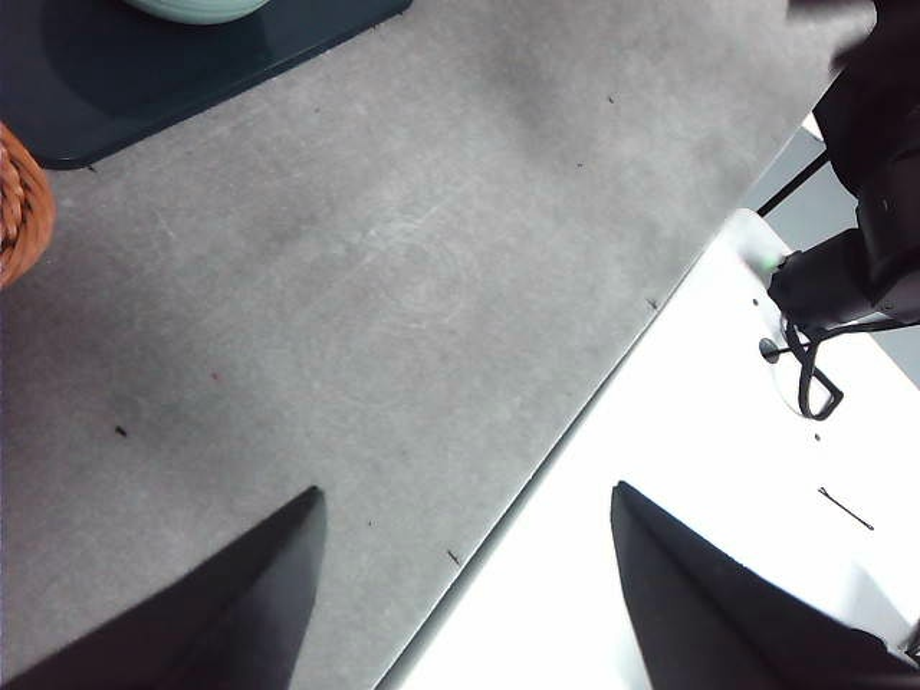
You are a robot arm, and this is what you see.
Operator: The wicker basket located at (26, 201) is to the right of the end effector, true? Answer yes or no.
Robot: No
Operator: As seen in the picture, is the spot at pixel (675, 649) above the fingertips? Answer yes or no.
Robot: No
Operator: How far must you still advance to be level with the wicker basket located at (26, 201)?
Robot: 12.0 cm
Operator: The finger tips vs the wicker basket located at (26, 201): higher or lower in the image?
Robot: Lower
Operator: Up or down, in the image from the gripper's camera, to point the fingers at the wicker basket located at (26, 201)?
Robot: Up
